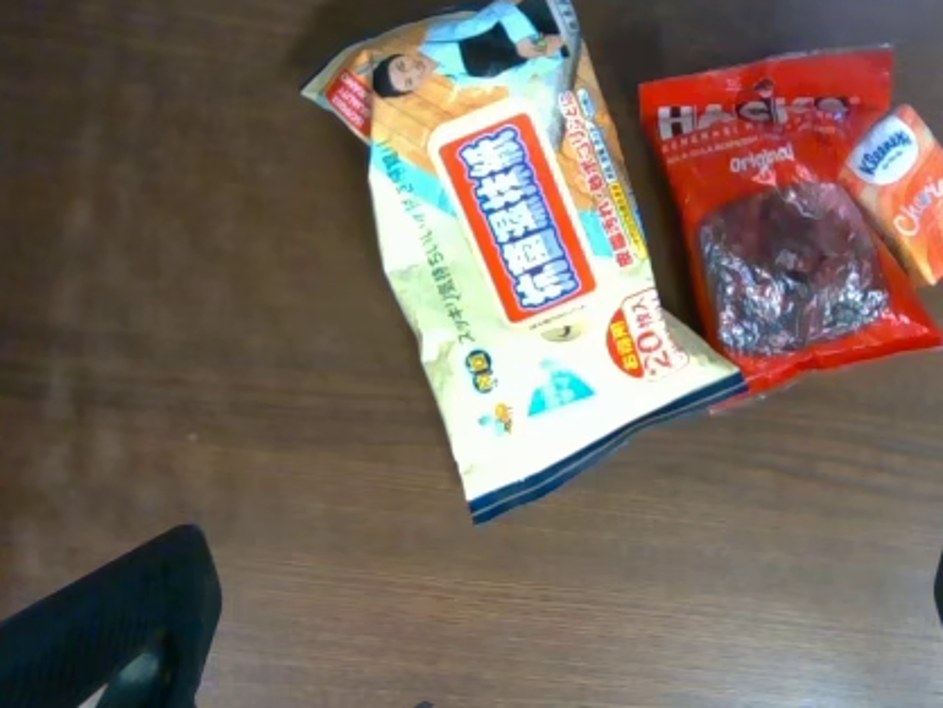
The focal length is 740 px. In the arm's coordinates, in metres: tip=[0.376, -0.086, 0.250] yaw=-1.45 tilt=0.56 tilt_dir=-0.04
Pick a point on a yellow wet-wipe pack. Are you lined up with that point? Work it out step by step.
Yellow wet-wipe pack: at (564, 360)
Where the gripper would land: (528, 427)
Error right in the picture: about 0.015 m
Error up in the picture: about 0.029 m
Picture right, in the arm's axes = (cos(yaw), sin(yaw)) = (cos(-1.45), sin(-1.45)) = (0.121, -0.993)
Picture up, in the arm's axes = (-sin(yaw), cos(yaw)) = (0.993, 0.121)
Move = error right * picture right + error up * picture up = 0.015 * (0.121, -0.993) + 0.029 * (0.993, 0.121) = (0.031, -0.011) m
Goal = tip + move = (0.376, -0.086) + (0.031, -0.011) = (0.407, -0.097) m
Distance to move = sqrt(0.031^2 + (-0.011)^2) = 0.033 m
Lined up (within 0.02 m)? 0.033 >= 0.02, so no
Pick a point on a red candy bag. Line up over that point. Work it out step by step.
Red candy bag: at (758, 123)
Where the gripper would land: (528, 427)
Error right in the picture: about 0.102 m
Error up in the picture: about 0.139 m
Picture right, in the arm's axes = (cos(yaw), sin(yaw)) = (cos(-1.45), sin(-1.45)) = (0.121, -0.993)
Picture up, in the arm's axes = (-sin(yaw), cos(yaw)) = (0.993, 0.121)
Move = error right * picture right + error up * picture up = 0.102 * (0.121, -0.993) + 0.139 * (0.993, 0.121) = (0.150, -0.084) m
Goal = tip + move = (0.376, -0.086) + (0.150, -0.084) = (0.526, -0.170) m
Distance to move = sqrt(0.150^2 + (-0.084)^2) = 0.172 m
Lined up before the move (within 0.02 m)? 0.172 >= 0.02, so no
